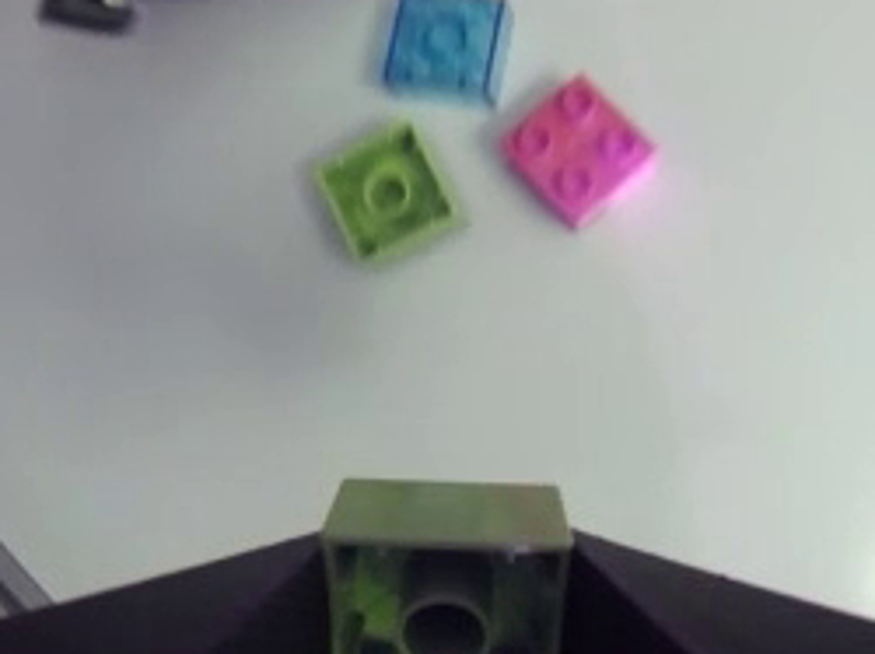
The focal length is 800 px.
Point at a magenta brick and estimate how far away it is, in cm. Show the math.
Location: (575, 148)
Opposite edges: (534, 109), (618, 193)
Size in pixels = √((618 - 534)² + (193 - 109)²) = 119 px
Physical size ≈ 3.3 cm
Depth = focal length · physical size / size in pixels = 800 · 3.3 / 119 = 22.2 cm
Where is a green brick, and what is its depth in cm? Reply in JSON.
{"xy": [442, 550], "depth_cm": 9.6}
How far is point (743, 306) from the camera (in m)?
0.22
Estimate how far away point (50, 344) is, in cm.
26.6
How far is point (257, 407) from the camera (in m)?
0.25
